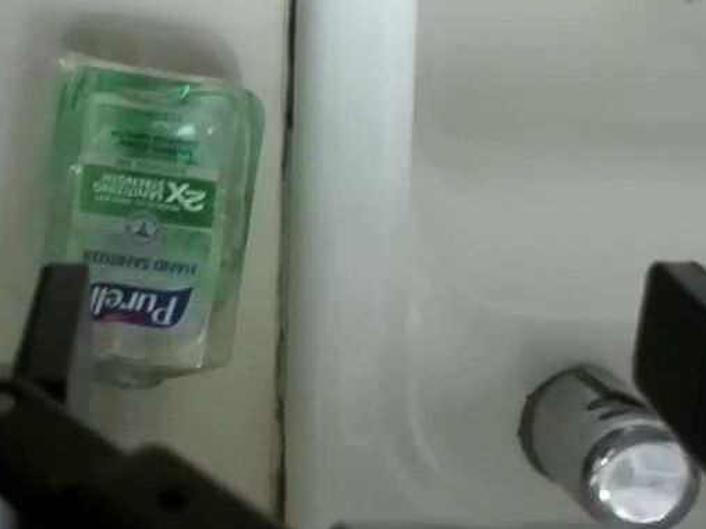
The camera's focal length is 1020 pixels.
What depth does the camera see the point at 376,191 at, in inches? 15 inches.
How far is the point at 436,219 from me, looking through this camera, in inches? 22 inches or so.
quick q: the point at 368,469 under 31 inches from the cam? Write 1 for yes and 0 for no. 1
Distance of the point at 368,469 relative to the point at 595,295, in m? Approximately 0.11 meters.
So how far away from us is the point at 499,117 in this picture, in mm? The point at 499,117 sits about 568 millimeters away.
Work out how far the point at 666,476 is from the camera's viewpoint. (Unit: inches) 14 inches from the camera.
